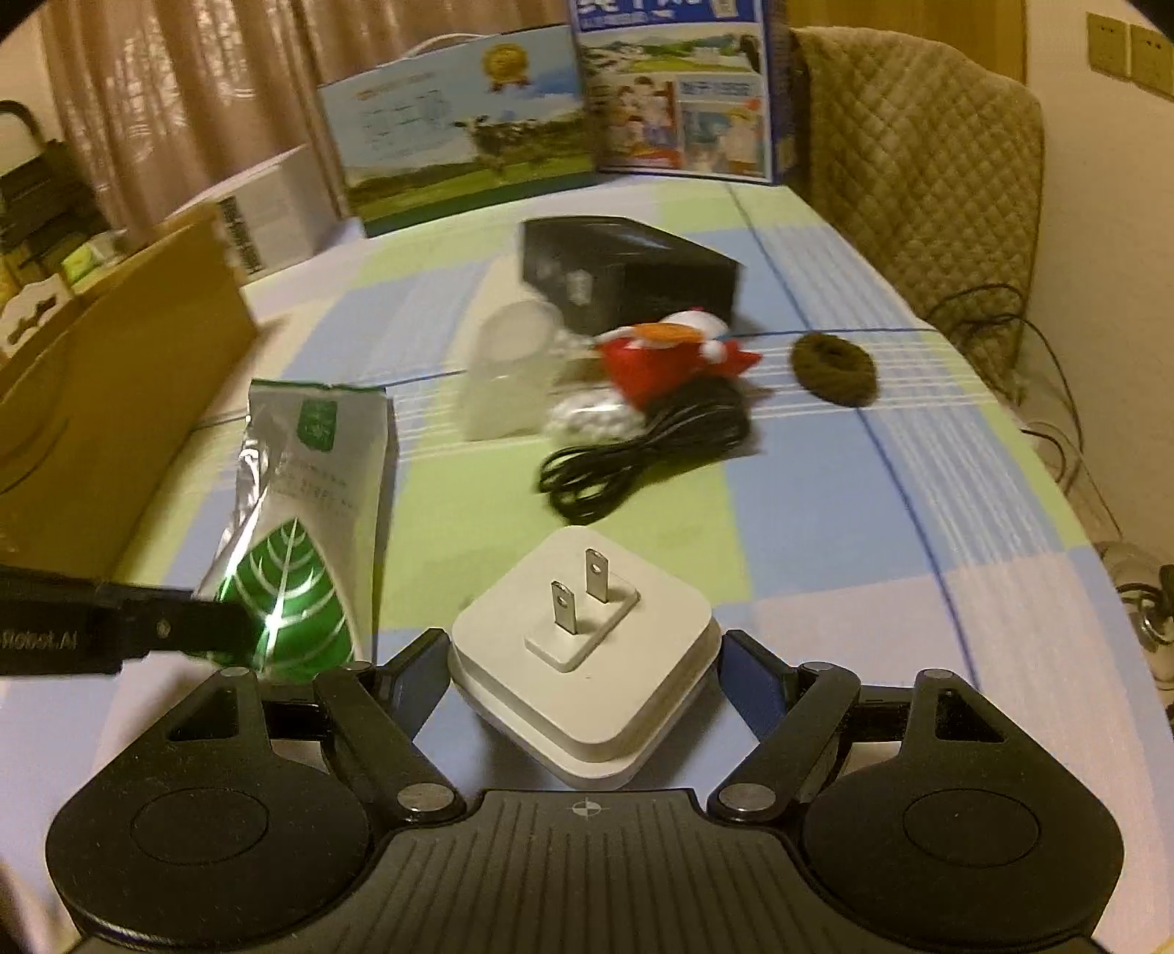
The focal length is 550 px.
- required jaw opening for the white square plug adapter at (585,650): 55mm
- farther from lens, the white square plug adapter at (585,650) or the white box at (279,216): the white box
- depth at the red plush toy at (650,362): 217mm
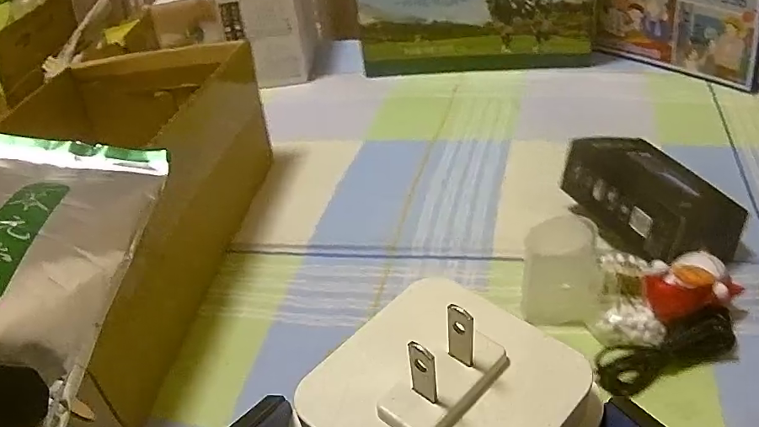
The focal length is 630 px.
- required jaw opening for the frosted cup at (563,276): 53mm
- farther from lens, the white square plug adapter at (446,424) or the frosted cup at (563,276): the frosted cup
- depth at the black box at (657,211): 407mm
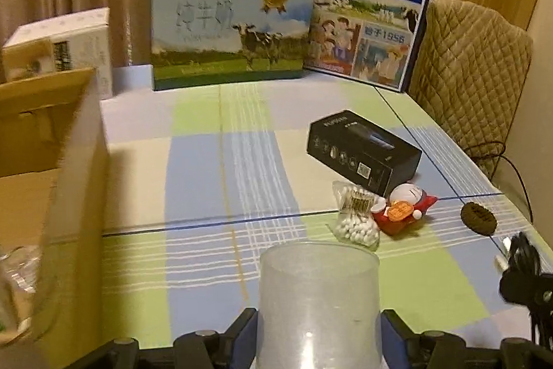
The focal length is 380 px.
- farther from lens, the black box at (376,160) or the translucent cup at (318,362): the black box
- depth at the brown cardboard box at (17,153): 347mm
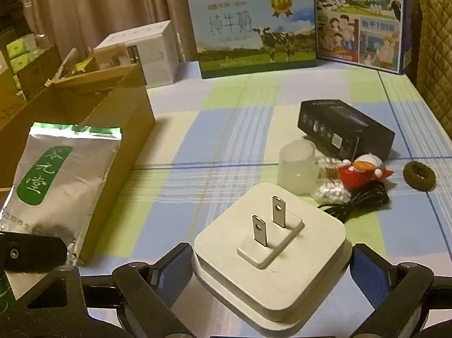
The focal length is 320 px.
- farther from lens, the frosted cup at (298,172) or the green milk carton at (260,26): the green milk carton
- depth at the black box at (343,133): 412mm
